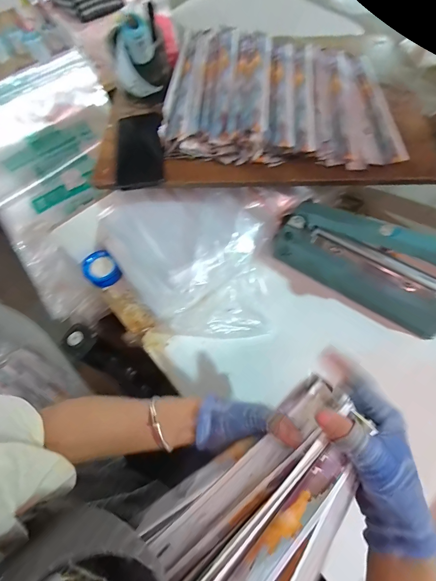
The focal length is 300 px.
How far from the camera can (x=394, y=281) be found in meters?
0.485

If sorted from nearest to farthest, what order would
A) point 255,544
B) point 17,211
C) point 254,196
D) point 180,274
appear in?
1. point 255,544
2. point 180,274
3. point 254,196
4. point 17,211

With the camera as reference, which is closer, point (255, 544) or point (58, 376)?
point (255, 544)

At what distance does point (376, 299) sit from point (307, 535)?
1.303 feet

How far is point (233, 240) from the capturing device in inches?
19.43

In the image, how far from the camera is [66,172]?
2.832 feet

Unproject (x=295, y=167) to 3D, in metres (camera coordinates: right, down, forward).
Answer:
(0.126, -0.200, 0.483)

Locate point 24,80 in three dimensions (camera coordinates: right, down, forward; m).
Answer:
(-0.507, -0.552, 0.783)

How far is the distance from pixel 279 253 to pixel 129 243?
0.914 ft

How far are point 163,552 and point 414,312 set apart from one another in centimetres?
47.8

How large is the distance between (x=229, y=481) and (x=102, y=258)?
17.40 inches

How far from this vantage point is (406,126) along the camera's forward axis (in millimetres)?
511

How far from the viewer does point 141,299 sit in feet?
1.796

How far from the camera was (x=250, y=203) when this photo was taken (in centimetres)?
52.5

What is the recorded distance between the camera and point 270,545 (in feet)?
0.744

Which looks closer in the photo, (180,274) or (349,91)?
(180,274)

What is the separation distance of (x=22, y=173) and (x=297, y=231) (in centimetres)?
79.1

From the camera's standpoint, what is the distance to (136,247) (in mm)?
551

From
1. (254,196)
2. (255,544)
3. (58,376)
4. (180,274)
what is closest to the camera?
(255,544)

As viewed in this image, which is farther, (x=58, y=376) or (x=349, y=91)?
(x=58, y=376)

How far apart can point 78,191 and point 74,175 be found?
46mm

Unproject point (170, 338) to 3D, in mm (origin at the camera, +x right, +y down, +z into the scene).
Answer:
(-82, 82, 513)

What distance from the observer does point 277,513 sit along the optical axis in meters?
0.235
